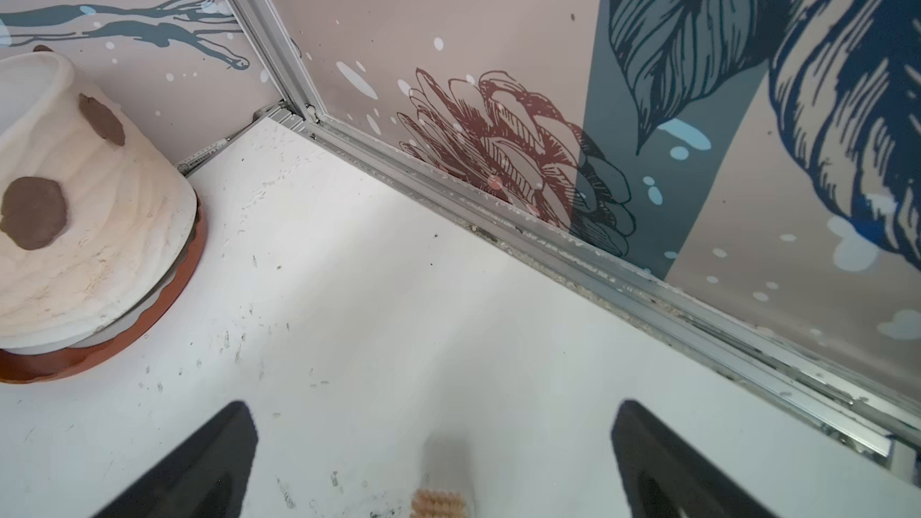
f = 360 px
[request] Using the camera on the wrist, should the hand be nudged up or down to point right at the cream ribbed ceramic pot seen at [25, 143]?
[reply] In image space, the end effector points at the cream ribbed ceramic pot seen at [25, 143] after moving up.
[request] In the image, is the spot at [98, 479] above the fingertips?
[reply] No.
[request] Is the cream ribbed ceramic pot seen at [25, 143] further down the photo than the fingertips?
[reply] No.
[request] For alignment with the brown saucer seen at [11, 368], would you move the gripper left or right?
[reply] The brown saucer seen at [11, 368] is positioned to the gripper's left.
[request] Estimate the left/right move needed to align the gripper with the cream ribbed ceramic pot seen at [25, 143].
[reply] The left/right displacement of the cream ribbed ceramic pot seen at [25, 143] relative to the tool tip is 10.5 inches left.
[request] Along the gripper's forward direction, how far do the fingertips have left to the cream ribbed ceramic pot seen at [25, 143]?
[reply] In the pointing direction, the distance still to close between the jaws and the cream ribbed ceramic pot seen at [25, 143] is 6.5 inches.
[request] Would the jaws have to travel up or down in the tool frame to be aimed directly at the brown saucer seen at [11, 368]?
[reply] For pointing at the brown saucer seen at [11, 368], the required vertical shift in the tool frame is down.
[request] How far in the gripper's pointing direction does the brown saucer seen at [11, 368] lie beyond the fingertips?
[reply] The forward distance from the fingertips along the tool axis to the brown saucer seen at [11, 368] is 6.3 inches.
